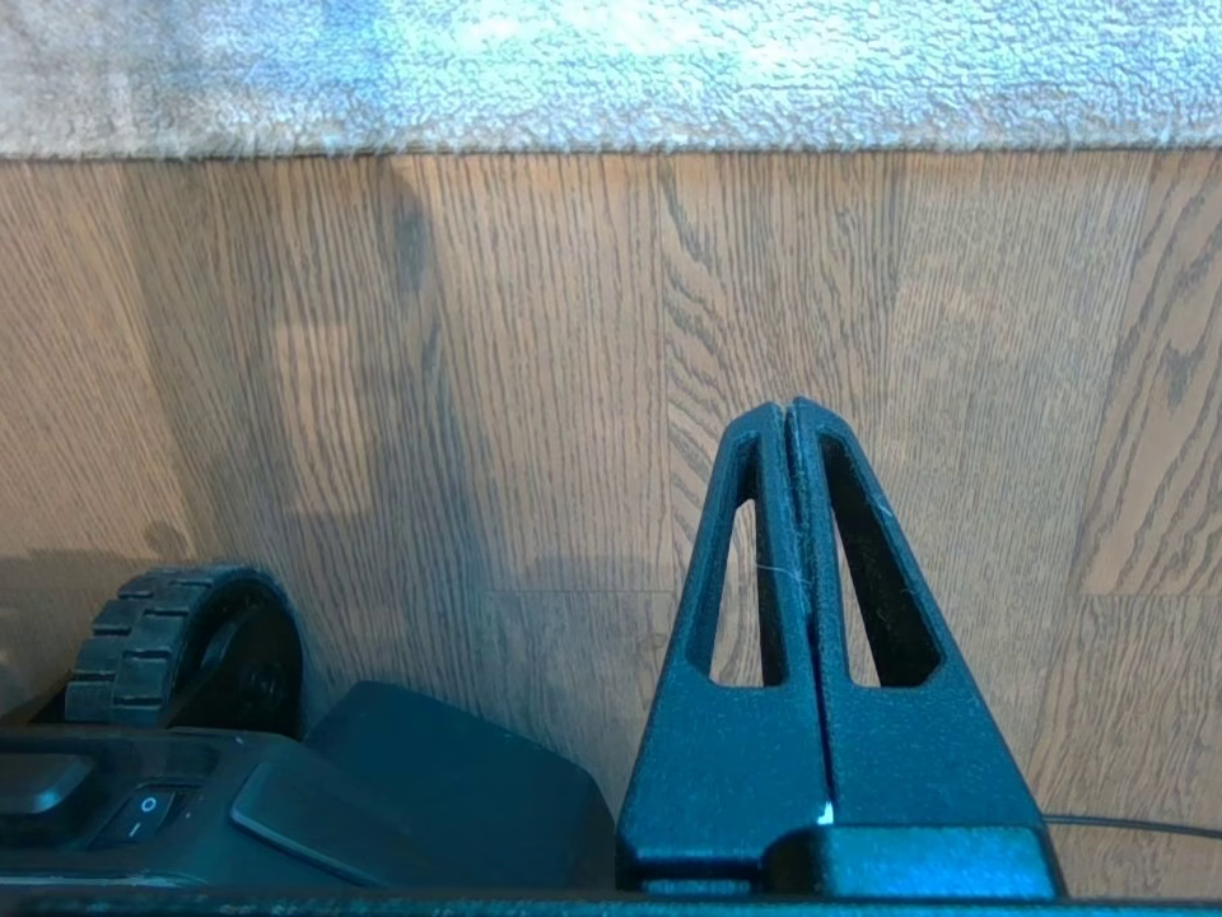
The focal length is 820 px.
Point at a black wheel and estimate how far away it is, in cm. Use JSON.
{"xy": [192, 634], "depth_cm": 44.4}
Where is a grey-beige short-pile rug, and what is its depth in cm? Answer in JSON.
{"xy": [40, 78], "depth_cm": 39.6}
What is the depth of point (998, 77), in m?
0.39
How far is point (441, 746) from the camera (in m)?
0.49
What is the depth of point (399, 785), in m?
0.46
